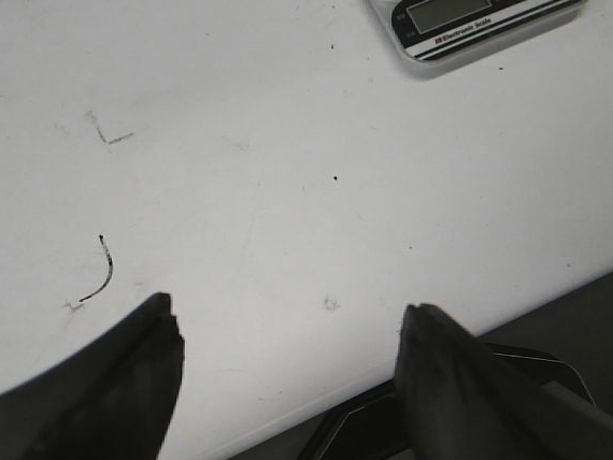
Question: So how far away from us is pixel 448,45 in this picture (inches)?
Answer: Somewhere near 13.5 in.

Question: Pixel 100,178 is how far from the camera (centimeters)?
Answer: Its depth is about 33.7 cm.

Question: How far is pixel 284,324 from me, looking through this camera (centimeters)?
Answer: The camera is 31.7 cm from pixel 284,324.

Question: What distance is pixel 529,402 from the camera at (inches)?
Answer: Somewhere near 3.1 in.

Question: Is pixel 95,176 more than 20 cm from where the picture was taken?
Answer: Yes.

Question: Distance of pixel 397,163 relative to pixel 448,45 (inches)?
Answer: About 3.3 in, straight-line.

